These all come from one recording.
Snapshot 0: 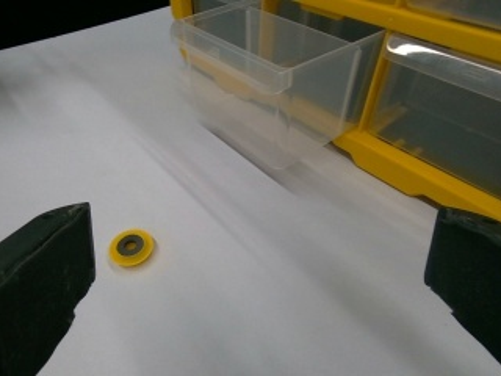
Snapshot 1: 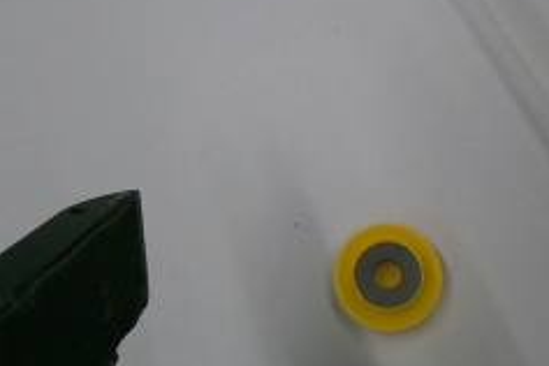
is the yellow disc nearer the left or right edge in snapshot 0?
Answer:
left
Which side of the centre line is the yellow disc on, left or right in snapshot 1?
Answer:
right
